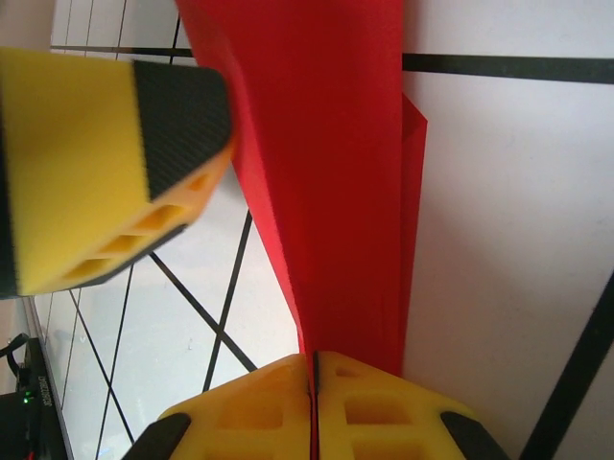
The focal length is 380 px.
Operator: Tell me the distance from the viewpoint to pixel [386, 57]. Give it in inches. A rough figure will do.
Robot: 3in
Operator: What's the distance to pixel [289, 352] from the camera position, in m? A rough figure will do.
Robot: 0.11m
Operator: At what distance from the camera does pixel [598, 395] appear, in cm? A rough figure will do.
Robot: 6cm
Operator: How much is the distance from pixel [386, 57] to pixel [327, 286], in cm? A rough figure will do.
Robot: 5cm
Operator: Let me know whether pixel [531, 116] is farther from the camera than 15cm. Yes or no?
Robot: no
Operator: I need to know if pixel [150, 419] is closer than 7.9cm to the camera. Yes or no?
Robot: no
